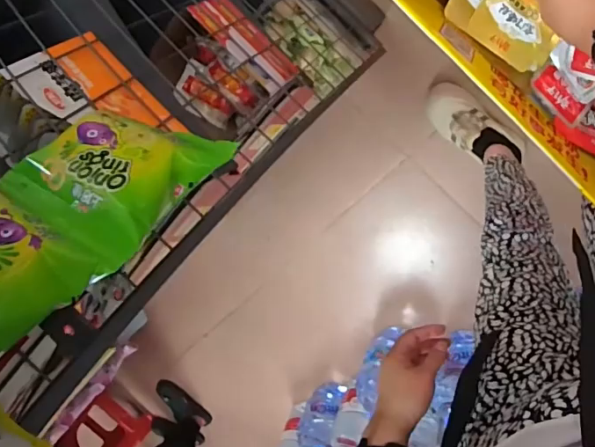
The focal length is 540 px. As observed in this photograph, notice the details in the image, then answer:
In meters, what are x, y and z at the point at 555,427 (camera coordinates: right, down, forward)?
(0.173, 0.159, 0.345)

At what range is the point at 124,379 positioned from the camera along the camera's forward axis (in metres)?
2.09

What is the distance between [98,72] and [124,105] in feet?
0.13

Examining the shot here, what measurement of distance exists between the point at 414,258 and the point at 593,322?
3.118ft

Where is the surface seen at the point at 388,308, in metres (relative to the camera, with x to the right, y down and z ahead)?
(0.238, 0.234, 1.459)

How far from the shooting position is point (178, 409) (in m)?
2.05

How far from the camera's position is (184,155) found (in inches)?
13.87

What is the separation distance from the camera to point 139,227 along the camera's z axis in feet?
1.02

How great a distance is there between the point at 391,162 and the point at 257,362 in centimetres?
90.7

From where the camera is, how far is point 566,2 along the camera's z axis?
35.4 cm

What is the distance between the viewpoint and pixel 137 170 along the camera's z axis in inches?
12.92

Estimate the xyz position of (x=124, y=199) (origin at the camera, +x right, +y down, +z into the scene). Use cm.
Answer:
(-10.4, -1.0, 31.2)

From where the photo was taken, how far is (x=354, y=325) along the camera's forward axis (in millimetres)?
1543

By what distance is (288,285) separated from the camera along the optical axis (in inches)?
59.53

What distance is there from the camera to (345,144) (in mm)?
1215
